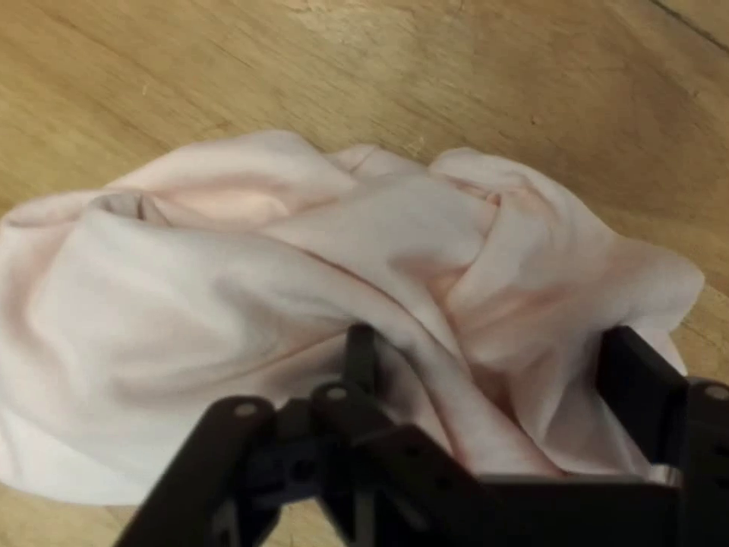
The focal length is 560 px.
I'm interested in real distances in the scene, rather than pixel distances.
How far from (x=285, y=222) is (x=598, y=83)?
128 mm

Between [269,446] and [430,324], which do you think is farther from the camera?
[430,324]

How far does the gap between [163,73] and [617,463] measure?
0.650 ft

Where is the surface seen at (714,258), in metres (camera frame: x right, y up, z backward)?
(0.132, 0.006, -0.204)

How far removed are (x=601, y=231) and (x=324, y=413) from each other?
10.8cm

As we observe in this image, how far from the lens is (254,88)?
207 millimetres

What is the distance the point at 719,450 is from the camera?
9.1 cm

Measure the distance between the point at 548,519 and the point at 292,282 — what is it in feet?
0.29

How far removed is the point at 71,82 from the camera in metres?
0.21

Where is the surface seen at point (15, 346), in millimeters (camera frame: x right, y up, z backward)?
(-96, -20, -158)

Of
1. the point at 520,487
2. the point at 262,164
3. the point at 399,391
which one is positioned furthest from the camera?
the point at 262,164

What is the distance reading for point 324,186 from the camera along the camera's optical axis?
17.7cm

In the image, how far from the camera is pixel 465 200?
164 mm

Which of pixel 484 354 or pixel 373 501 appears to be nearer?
pixel 373 501

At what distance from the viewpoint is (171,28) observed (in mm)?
207

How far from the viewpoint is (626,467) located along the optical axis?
0.15m

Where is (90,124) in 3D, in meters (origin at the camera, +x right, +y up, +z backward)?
(-0.100, 0.055, -0.209)

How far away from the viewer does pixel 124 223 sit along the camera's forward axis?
0.511 feet

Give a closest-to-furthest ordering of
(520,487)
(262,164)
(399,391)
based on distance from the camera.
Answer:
(520,487), (399,391), (262,164)

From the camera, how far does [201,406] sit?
5.91 inches

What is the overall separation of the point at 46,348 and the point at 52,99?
4.02 inches

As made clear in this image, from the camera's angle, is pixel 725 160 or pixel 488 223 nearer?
pixel 488 223

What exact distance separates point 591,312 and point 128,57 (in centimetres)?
18.3
